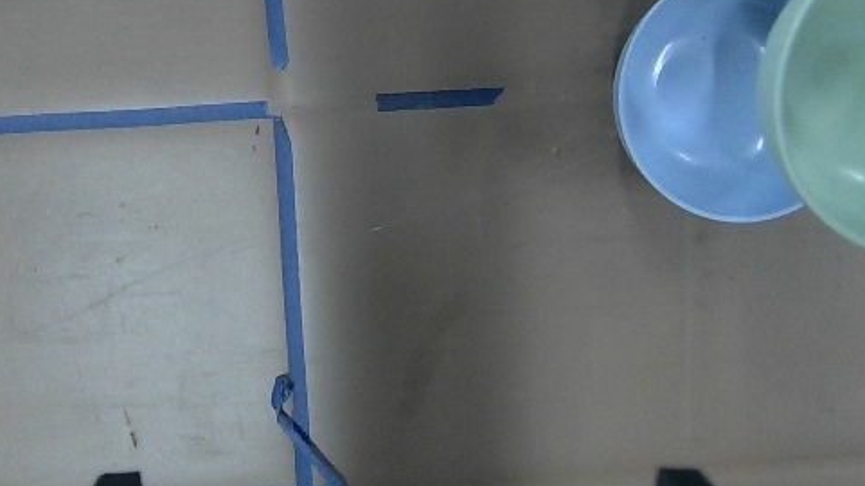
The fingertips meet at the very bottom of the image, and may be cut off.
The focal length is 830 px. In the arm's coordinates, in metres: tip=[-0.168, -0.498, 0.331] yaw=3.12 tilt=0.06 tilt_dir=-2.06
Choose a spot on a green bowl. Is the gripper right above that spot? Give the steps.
Green bowl: at (835, 60)
Spot straight below the gripper: (350, 246)
Offset right in the picture ≈ 0.229 m
Offset up in the picture ≈ 0.096 m
Picture right, in the arm's axes = (cos(yaw), sin(yaw)) = (cos(3.12), sin(3.12)) = (-1.000, 0.022)
Picture up, in the arm's axes = (-sin(yaw), cos(yaw)) = (-0.022, -1.000)
Move = offset right · picture right + offset up · picture up = 0.229 · (-1.000, 0.022) + 0.096 · (-0.022, -1.000) = (-0.231, -0.091) m
Goal = tip + move = (-0.168, -0.498) + (-0.231, -0.091) = (-0.399, -0.589) m
Length of the move = √((-0.231)² + (-0.091)²) = 0.248 m
Lined up (within 0.02 m)? 0.248 ≥ 0.02, so no
